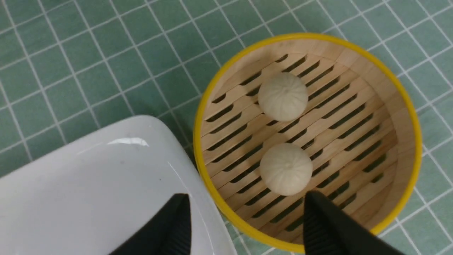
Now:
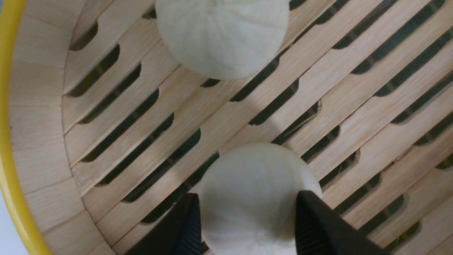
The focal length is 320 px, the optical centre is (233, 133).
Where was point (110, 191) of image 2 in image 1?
[218, 165]
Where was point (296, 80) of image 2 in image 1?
[306, 128]
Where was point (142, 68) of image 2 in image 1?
[241, 114]
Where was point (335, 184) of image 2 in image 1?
[321, 172]
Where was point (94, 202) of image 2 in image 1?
[209, 169]
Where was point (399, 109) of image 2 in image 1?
[347, 144]
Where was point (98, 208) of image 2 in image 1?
[211, 172]
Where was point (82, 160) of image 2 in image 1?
[207, 149]
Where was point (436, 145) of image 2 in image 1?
[362, 161]
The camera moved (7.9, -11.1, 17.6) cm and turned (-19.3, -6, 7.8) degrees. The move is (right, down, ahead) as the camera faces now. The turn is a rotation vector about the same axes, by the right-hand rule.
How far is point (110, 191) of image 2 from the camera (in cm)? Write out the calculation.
Match in image 1: (218, 165)
Lens distortion: small
Without the rotation = (218, 165) rotated by (19.3, 6, -7.8) degrees = (249, 55)
Parallax in x = 249 - 110 = 139 px
Pixels from centre = 249 - 233 = 16 px
Depth = (focal length * move right - pixels from centre * move ahead) / parallax = (320 * 7.9 - 16 * 17.6) / 139 = (2528 - 281.6) / 139 = 2246.4 / 139 = 16.2 cm
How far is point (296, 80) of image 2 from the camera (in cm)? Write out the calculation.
Match in image 1: (306, 128)
Lens distortion: small
Without the rotation = (306, 128) rotated by (19.3, 6, -7.8) degrees = (340, 0)
Parallax in y = 0 - 80 = -80 px
Pixels from centre = 0 - 133 = -133 px
Depth = (focal length * move down - pixels from centre * move ahead) / parallax = (320 * (-11.1) - (-133) * 17.6) / (-80) = (-3552 - (-2340.8)) / (-80) = -1211.2 / (-80) = 15.1 cm
